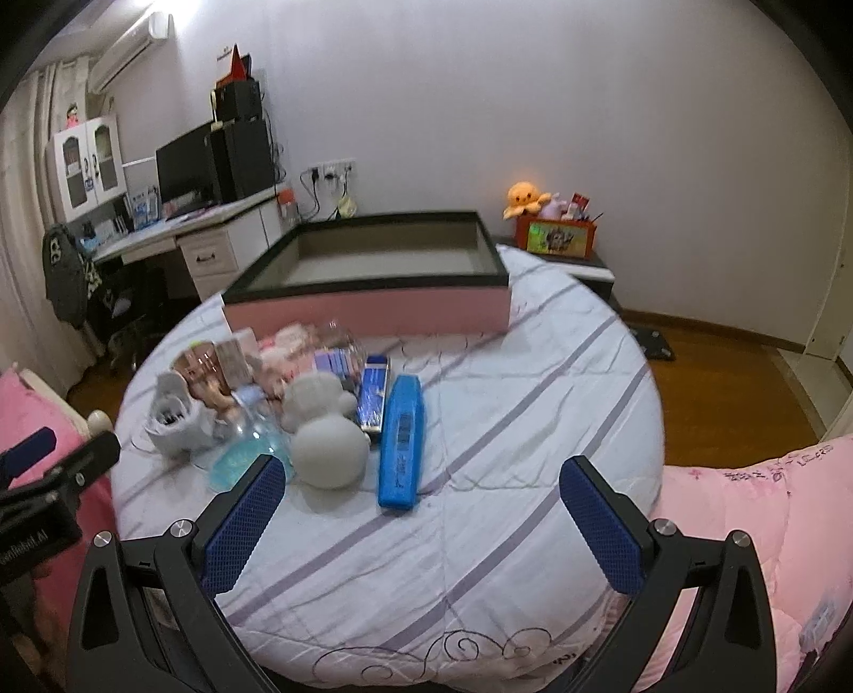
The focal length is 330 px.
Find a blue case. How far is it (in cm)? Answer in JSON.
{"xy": [401, 440], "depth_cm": 19.7}
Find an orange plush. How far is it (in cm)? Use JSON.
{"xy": [525, 198], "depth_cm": 113.8}
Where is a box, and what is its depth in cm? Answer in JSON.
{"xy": [373, 299], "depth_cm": 28.2}
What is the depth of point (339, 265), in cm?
43.6
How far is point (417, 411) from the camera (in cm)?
21.6
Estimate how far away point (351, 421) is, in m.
0.192
